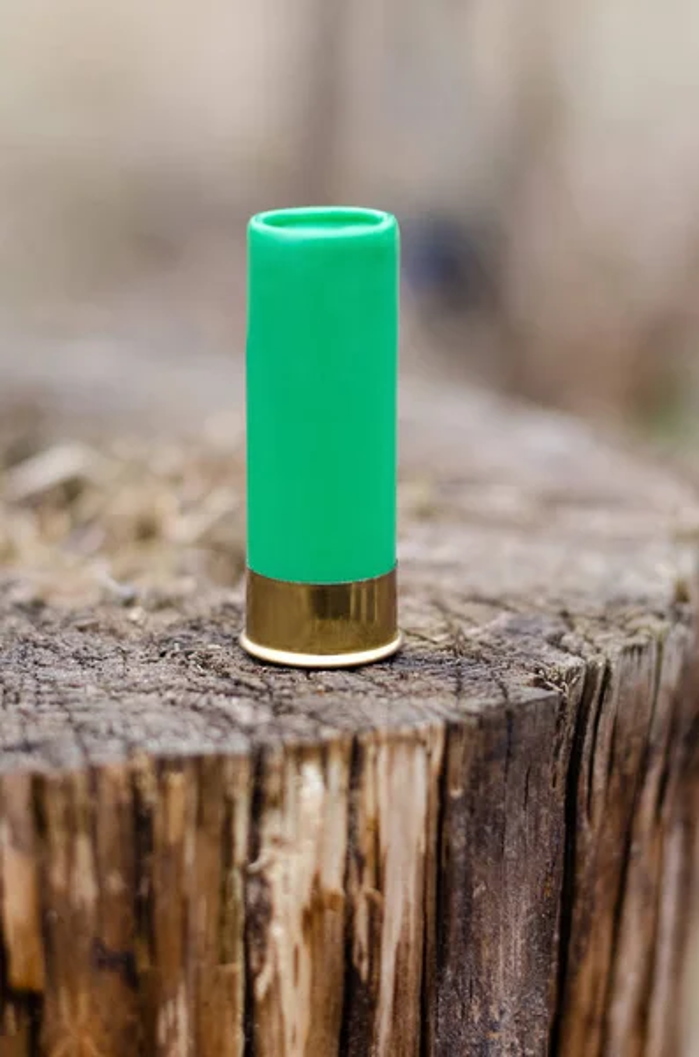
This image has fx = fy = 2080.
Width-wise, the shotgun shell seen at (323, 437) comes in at 0.8 inches.
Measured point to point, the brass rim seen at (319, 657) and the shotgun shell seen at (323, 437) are 1.3 inches apart.
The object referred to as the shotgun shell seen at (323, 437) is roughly 2.5 inches long.
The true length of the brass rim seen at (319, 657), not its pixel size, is 0.8 inches.
